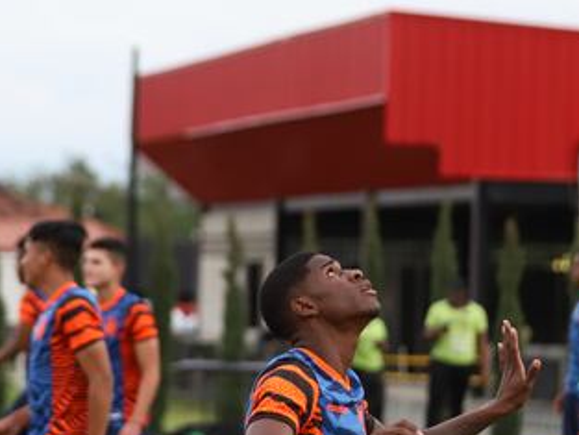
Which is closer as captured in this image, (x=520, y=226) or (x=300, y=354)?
(x=300, y=354)

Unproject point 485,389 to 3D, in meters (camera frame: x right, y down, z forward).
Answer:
(2.93, 2.57, 30.86)

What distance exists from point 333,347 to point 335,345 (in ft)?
0.03

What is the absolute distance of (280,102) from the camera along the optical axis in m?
38.5

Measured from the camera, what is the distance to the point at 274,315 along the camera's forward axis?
5.46 meters

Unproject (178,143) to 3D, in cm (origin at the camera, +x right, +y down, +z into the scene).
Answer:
(-242, -161, 4505)

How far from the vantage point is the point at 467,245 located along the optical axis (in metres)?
42.7

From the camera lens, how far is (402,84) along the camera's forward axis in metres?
34.3

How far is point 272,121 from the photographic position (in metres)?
38.8

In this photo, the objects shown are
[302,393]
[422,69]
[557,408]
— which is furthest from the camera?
[422,69]

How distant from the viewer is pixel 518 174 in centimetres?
3555

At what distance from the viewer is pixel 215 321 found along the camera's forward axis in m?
48.2

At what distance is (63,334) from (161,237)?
2075 cm

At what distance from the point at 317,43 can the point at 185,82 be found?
7209mm

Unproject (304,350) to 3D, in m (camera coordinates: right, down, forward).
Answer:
(0.04, 0.35, 5.43)

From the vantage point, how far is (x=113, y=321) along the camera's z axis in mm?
12291

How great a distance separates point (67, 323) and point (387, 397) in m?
25.0

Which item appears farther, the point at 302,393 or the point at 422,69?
the point at 422,69

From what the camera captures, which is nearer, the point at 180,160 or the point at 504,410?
the point at 504,410

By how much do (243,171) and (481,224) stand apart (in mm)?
9067

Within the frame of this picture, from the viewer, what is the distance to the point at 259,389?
206 inches

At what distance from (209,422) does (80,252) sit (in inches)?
711

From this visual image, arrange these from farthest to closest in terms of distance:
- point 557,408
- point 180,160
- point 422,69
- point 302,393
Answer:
point 180,160 → point 422,69 → point 557,408 → point 302,393
